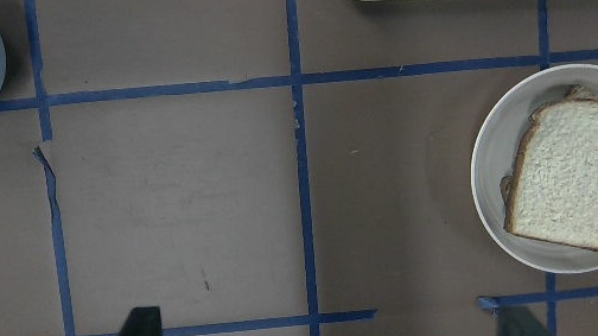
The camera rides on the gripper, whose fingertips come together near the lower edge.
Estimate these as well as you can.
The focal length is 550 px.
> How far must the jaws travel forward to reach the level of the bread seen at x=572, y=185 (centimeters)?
34.4cm.
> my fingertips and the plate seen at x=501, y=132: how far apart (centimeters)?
42.0cm.
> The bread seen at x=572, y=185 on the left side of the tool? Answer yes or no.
No.
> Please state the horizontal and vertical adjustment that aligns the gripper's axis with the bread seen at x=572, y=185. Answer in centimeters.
25.1cm right / 3.9cm down.
